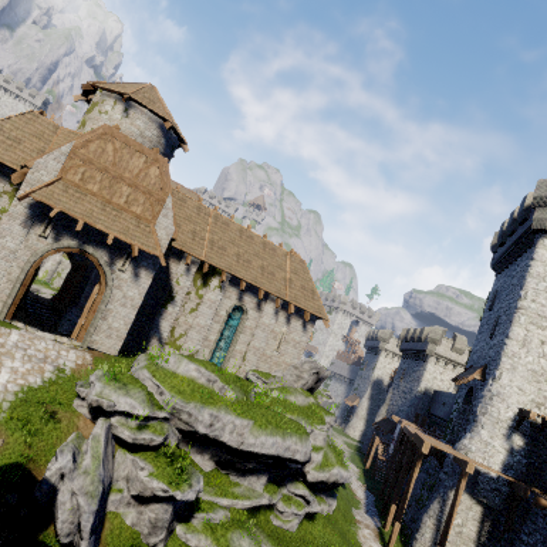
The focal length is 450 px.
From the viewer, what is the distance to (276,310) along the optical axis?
27.7m

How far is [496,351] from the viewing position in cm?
2770

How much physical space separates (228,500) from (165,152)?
57.7 feet

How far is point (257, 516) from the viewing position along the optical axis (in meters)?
18.5

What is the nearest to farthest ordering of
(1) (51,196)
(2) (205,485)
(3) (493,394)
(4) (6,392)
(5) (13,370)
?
(4) (6,392) < (5) (13,370) < (2) (205,485) < (1) (51,196) < (3) (493,394)

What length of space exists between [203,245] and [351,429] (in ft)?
177

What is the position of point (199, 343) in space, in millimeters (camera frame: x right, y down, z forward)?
(-4113, 3842, 25351)

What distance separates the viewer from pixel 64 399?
14.8 m

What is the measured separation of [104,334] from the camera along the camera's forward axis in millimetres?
20028

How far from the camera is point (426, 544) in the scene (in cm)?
2349

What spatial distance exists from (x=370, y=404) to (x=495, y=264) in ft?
133

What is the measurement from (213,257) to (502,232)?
22551 mm

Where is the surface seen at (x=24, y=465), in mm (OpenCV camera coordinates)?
(-6689, 5143, 12304)

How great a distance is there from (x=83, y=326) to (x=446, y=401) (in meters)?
37.3

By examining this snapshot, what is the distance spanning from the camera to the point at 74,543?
39.6 ft

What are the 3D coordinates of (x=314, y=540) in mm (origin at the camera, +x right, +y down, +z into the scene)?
(1771, 11485, 19897)

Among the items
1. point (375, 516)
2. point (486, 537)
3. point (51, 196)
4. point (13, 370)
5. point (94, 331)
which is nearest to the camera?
point (13, 370)

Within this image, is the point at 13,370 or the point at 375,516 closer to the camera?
the point at 13,370

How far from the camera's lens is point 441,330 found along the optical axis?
52077mm

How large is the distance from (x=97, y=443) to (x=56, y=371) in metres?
3.92

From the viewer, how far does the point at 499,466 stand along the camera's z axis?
24163 mm

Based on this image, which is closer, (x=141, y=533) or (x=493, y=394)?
(x=141, y=533)

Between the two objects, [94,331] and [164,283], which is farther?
[164,283]
